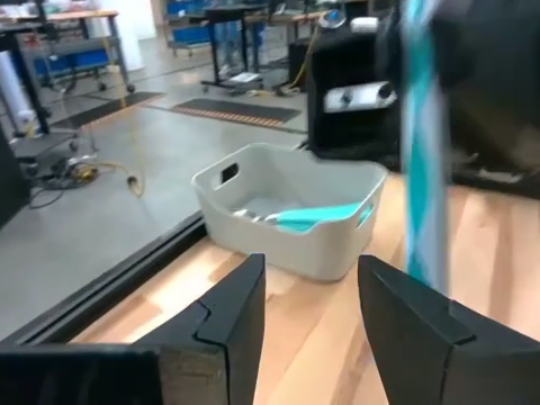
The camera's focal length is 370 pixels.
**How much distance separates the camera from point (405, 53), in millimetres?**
Point (405, 53) sits about 79 millimetres away.

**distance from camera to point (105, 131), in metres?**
Estimated at 3.595 metres.

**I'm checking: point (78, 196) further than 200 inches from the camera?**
No

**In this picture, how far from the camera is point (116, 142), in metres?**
It's about 3.311 metres away.

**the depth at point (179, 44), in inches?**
About 213.0 inches.

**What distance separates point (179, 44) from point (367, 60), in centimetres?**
Roughly 586.4 centimetres.

